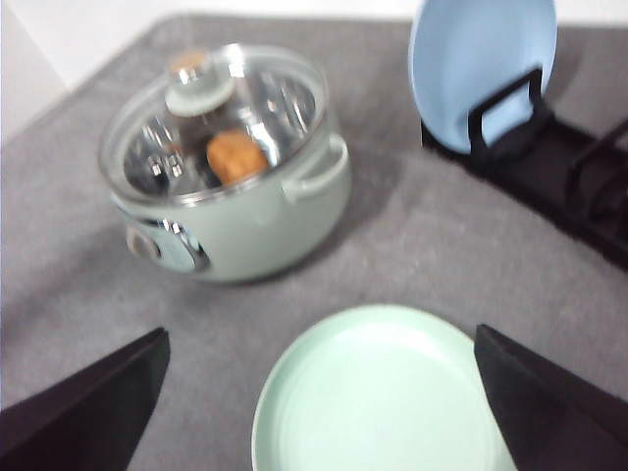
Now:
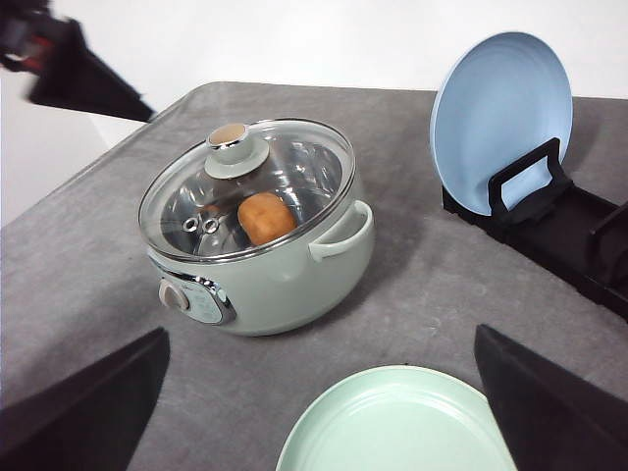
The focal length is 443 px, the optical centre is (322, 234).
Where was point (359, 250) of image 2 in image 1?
[336, 191]
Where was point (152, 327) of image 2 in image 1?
[125, 277]
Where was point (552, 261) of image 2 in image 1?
[532, 197]
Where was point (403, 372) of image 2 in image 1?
[382, 313]
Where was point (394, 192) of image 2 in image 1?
[372, 130]
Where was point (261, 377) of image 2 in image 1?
[239, 323]
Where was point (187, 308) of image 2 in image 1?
[158, 257]
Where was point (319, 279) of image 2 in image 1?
[294, 223]
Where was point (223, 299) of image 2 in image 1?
[195, 246]
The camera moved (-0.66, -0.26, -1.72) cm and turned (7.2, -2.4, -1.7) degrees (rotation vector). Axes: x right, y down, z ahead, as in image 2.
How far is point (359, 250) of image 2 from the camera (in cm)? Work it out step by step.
In image 1: (336, 191)
Lens distortion: small
With the camera's turn undone = (336, 191) rotated by (-7.2, 2.4, 1.7) degrees = (355, 247)
Disparity in x = 355 − 359 = -4 px, too small to triangulate
Depth ≈ 44.1 cm
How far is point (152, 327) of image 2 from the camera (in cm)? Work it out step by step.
In image 1: (125, 277)
Lens distortion: small
With the camera's turn undone = (125, 277) rotated by (-7.2, 2.4, 1.7) degrees = (141, 327)
Disparity in x = 141 − 152 = -11 px
Pixels from centre = 141 − 322 = -181 px
Depth = (focal length × move right − pixels from centre × move ahead) / disparity = (443 × (-0.66) − (-181) × (-1.72)) / (-11) = (-292.38 − 311.32) / (-11) = -603.7 / (-11) = 54.9 cm
